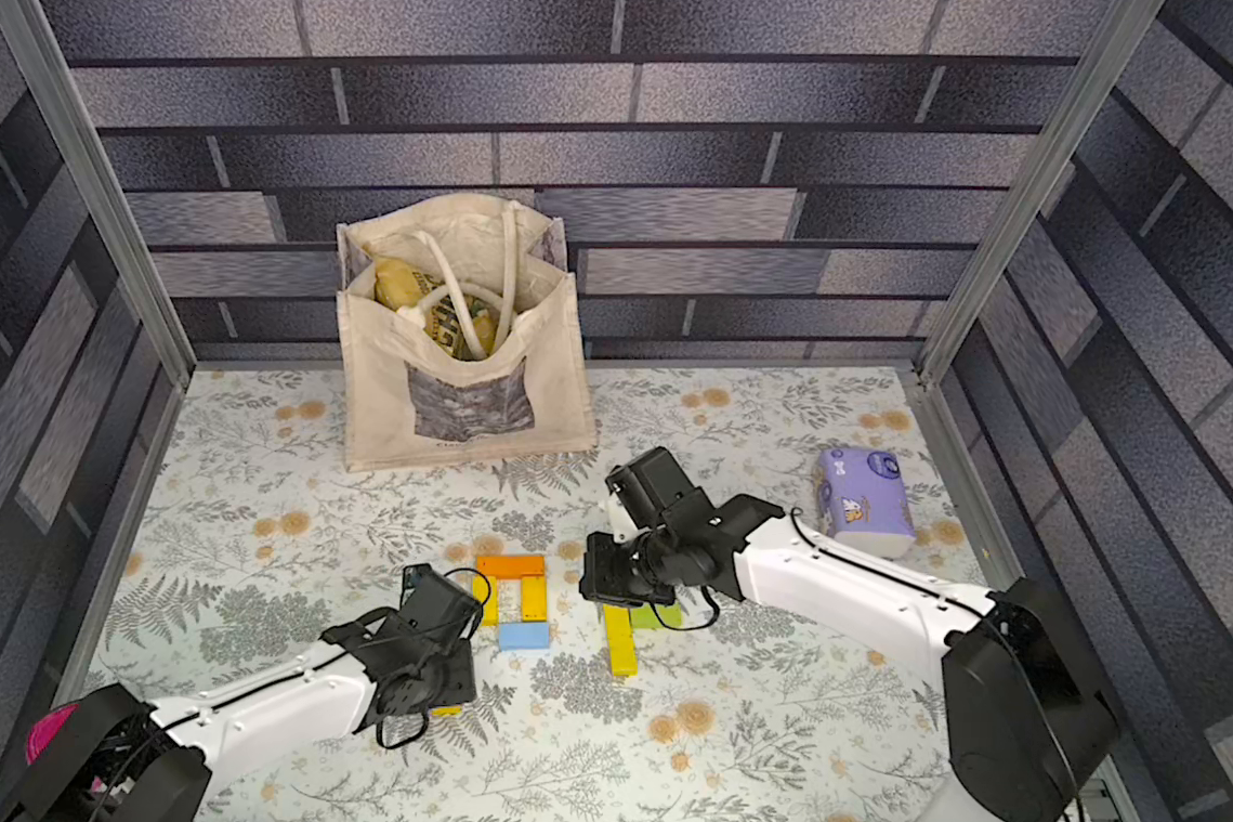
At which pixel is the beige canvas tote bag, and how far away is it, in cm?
(462, 325), 97.5 cm
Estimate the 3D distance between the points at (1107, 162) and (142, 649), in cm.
126.8
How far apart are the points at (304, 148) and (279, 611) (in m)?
0.581
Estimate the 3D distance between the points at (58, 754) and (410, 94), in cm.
78.1
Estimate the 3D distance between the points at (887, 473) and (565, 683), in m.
0.507
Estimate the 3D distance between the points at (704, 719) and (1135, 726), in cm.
47.2
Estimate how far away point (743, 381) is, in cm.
122.2
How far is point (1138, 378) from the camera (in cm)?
85.8
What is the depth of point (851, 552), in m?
0.576
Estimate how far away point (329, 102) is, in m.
0.952
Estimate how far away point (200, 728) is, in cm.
48.1
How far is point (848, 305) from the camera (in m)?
1.199
